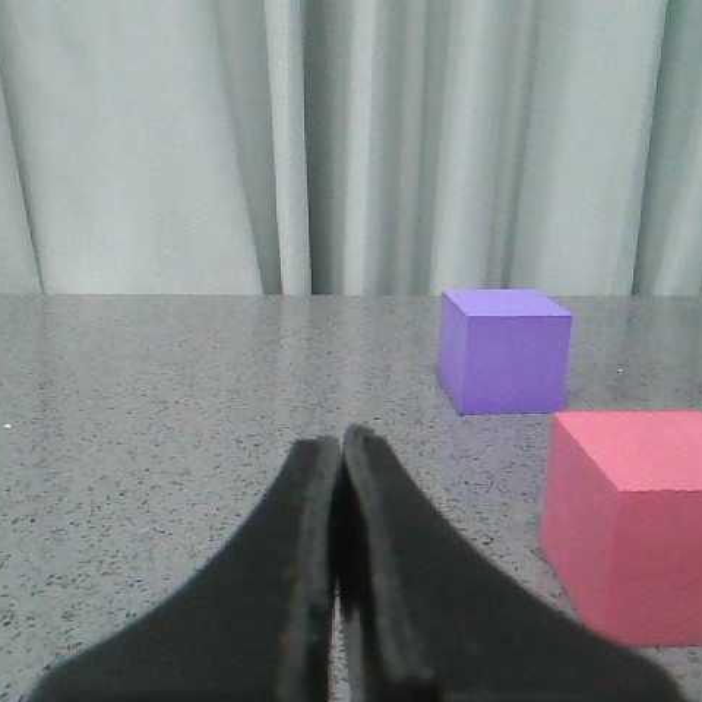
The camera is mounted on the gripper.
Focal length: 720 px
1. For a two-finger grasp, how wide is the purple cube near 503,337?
Around 7.9cm across.
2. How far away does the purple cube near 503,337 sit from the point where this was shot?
Approximately 40.4cm.
